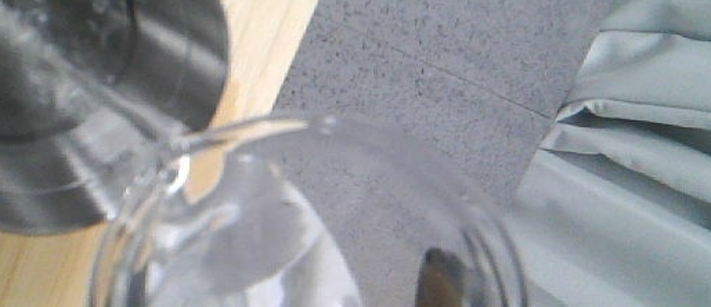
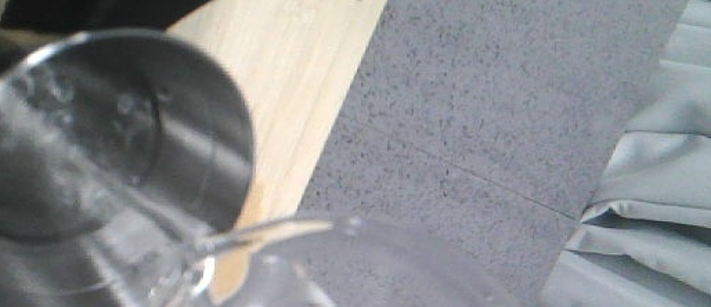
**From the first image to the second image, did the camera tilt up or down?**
up

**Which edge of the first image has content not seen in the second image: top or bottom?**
bottom

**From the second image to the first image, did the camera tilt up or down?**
down

